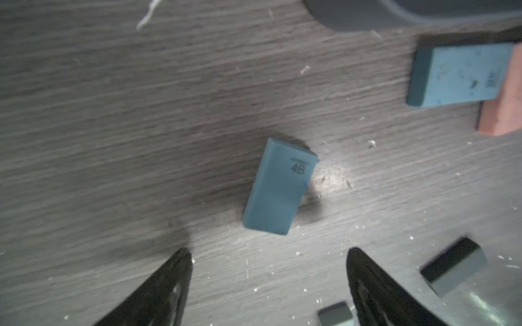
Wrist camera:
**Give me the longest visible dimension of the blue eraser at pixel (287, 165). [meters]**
about 0.044 m

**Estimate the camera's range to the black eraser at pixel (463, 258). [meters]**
about 0.137 m

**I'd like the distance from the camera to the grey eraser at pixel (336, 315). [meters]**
about 0.136 m

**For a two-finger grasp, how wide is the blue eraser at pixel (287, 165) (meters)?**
about 0.025 m

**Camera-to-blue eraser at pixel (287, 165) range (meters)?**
about 0.084 m

